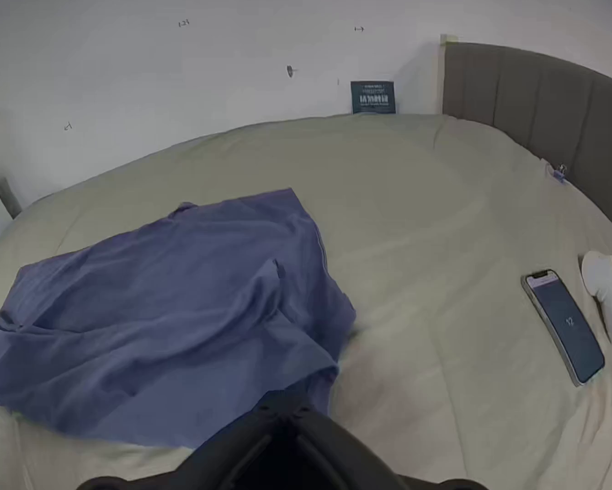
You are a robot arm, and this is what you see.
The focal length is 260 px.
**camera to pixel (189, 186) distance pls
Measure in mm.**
494 mm

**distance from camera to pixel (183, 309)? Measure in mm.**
223 mm

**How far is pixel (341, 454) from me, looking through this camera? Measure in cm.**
5.7 cm

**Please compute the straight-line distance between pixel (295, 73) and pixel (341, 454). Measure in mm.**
1050 mm

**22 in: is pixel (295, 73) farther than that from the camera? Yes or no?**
Yes

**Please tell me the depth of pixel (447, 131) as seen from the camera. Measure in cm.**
61.6 cm

